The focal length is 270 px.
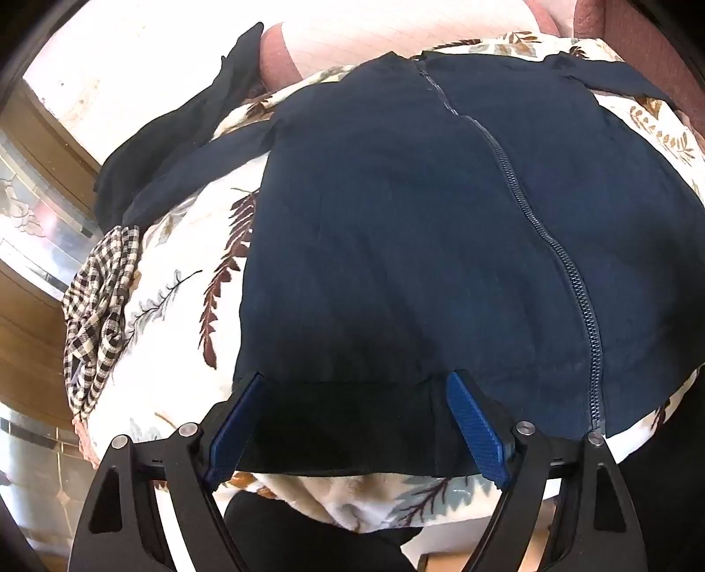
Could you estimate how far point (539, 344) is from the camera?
0.384 feet

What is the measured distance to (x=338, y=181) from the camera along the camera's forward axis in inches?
8.93

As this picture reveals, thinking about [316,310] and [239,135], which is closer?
[316,310]

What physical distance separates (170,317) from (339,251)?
20.3cm

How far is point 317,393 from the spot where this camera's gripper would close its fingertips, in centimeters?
2.6

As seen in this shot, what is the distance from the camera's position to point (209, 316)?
21.9cm

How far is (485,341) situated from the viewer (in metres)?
0.13

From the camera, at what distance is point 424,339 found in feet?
0.47

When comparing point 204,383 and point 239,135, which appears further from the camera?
point 239,135

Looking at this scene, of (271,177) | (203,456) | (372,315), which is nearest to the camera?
(203,456)

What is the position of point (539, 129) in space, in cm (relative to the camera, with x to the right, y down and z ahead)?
(18.7, -16.8, 18.5)

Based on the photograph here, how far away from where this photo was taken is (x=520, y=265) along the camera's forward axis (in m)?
0.14

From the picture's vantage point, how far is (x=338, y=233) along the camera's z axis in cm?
19.4

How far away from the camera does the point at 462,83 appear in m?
0.27

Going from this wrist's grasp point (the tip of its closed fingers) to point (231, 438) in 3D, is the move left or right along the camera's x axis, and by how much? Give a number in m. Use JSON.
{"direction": "left", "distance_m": 0.040}

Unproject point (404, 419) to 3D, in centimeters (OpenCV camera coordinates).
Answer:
(2.6, 6.3, 12.8)

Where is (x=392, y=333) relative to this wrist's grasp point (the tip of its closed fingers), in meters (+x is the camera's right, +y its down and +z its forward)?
(0.022, -0.014, 0.019)

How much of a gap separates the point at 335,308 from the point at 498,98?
1.039ft

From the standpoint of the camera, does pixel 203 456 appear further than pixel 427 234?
No

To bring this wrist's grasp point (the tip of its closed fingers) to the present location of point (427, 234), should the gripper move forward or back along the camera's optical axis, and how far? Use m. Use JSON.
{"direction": "forward", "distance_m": 0.041}

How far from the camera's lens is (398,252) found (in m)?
0.17

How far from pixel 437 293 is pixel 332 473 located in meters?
0.12

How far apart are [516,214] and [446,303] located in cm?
8.7

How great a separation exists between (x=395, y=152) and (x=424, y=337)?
17.8 centimetres

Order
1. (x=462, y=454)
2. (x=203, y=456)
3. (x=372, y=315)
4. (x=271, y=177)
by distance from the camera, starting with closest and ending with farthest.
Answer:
1. (x=203, y=456)
2. (x=462, y=454)
3. (x=372, y=315)
4. (x=271, y=177)

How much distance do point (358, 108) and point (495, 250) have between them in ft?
0.90

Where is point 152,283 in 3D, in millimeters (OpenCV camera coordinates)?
(-270, -18, 294)
